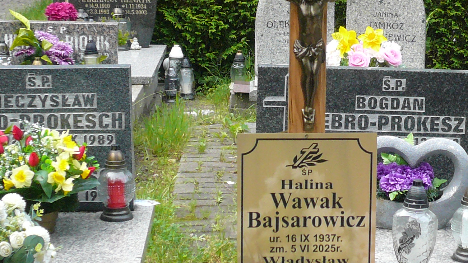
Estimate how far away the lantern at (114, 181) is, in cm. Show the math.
Edges: (116, 149), (116, 221)
Actual size: about 25.1 cm
Apparent size = 221 - 149 = 72 px
Focal length: about 1340 px
Distance = focal length * actual size / apparent size = 1340 * 25.1 / 72 = 467.1 cm
